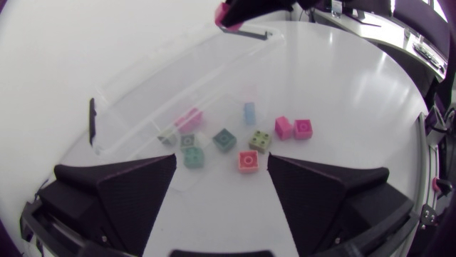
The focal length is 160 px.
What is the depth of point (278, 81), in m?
0.400
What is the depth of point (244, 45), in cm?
28.1
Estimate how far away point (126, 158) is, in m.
0.122
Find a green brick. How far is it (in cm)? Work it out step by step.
Pixel: (260, 140)
Endpoints: (252, 138), (268, 146)
Apparent size = sqrt((268 - 252)^2 + (146 - 138)^2) = 18 px
Physical size ≈ 3.2 cm
Depth = focal length * physical size / apparent size = 160 * 3.2 / 18 = 28.4 cm
